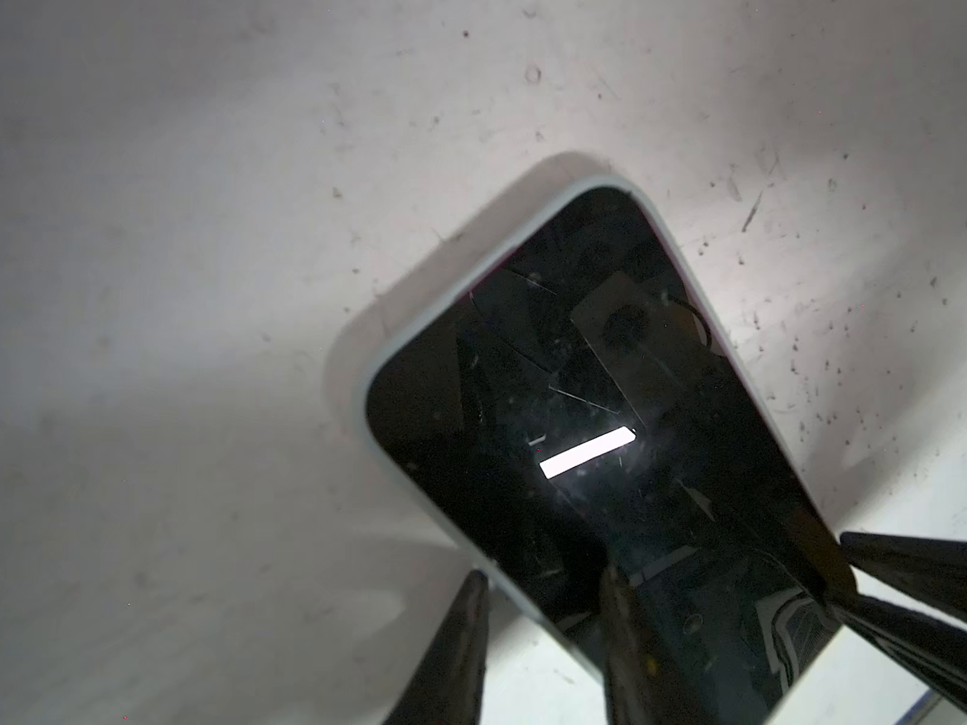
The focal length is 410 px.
Q: The phone at (567, 414) is the target. How far do I shift sideways and vertically to align?
A: 6 millimeters right and 37 millimeters up, roughly.
Q: Forward gap along the approach axis between gripper tips and the phone at (567, 414)?
A: I'd say 13 millimeters.
